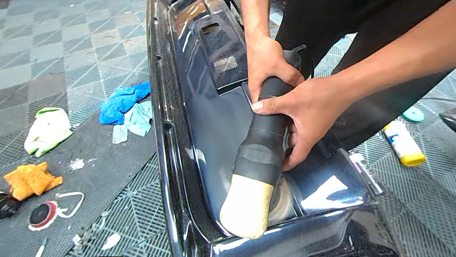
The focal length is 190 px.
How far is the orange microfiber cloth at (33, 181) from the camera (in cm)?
83.9
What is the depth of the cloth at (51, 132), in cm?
103.9
